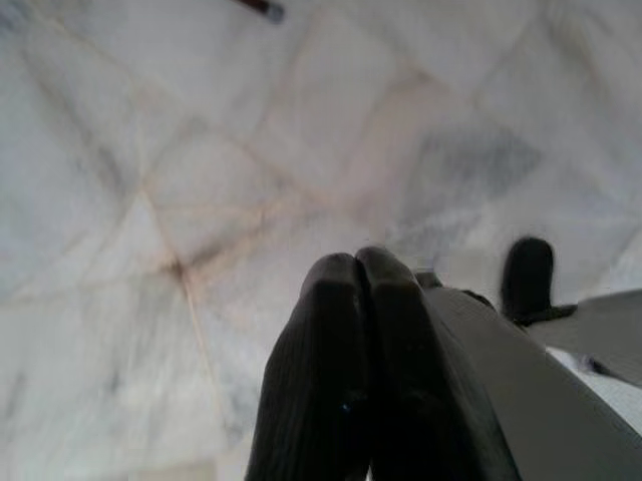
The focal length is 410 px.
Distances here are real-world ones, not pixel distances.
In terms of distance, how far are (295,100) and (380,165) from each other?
0.526 ft

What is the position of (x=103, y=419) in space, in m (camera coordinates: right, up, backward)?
(-0.339, -0.282, -0.624)

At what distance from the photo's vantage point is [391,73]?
0.599 m

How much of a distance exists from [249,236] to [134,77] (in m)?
0.299

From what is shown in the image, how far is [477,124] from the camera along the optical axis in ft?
1.966

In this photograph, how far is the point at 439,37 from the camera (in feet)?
1.955

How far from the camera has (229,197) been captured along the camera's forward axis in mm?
616

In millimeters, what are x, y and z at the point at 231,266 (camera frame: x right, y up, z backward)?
(-139, -43, -618)

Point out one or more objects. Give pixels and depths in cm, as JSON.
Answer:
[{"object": "floor", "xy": [202, 150], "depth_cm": 61.5}]

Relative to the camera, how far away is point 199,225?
0.619 metres

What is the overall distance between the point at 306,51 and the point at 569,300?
54.4 centimetres

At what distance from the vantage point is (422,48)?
23.49 inches

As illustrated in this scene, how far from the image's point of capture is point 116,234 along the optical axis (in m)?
0.624

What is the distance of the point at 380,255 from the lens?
9.2 cm

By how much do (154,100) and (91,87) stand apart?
0.101m
